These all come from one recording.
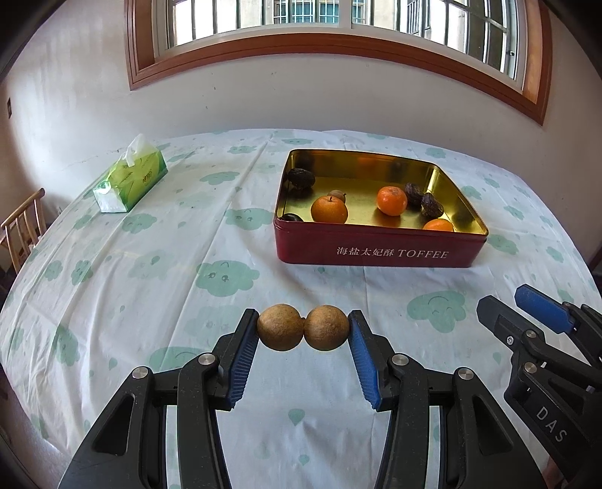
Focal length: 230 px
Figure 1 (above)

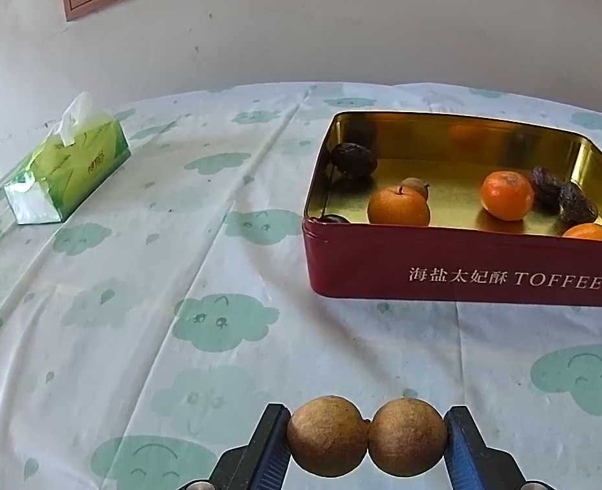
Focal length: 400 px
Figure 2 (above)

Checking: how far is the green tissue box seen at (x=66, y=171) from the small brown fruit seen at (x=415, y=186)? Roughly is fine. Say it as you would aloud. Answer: thirty-four centimetres
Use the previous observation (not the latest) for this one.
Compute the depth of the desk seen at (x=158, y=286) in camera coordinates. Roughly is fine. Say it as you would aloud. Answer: twenty-one centimetres
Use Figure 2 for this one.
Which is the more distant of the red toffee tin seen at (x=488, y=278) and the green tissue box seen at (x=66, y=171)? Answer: the green tissue box
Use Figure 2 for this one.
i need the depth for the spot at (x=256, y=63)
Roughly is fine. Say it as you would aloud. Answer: seventy-two centimetres
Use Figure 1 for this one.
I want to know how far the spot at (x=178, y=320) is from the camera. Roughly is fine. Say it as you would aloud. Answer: nineteen centimetres
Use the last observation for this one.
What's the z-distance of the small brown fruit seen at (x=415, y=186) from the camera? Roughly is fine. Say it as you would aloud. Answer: twenty-eight centimetres
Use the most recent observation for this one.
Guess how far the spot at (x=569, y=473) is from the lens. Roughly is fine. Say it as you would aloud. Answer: thirteen centimetres
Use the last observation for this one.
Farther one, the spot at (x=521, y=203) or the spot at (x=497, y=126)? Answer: the spot at (x=497, y=126)
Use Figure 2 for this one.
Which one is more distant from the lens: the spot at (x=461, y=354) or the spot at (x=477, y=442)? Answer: the spot at (x=461, y=354)
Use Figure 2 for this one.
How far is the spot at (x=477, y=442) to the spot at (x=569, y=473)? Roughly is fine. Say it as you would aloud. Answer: ten centimetres
